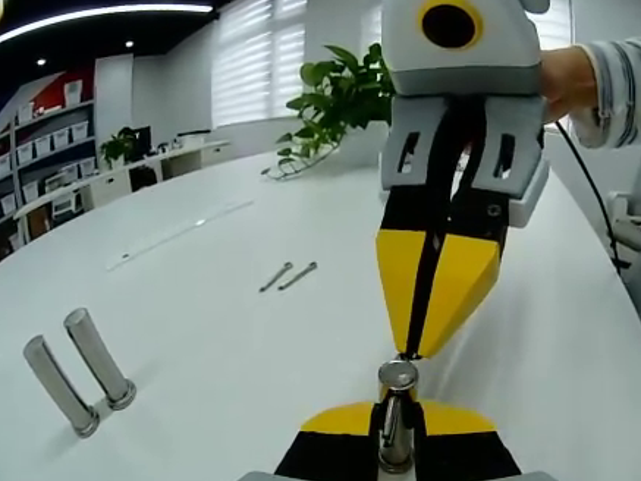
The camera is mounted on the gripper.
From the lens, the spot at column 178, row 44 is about 410 cm away.
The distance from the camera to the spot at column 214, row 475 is 11 cm.
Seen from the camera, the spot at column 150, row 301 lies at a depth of 27 cm.
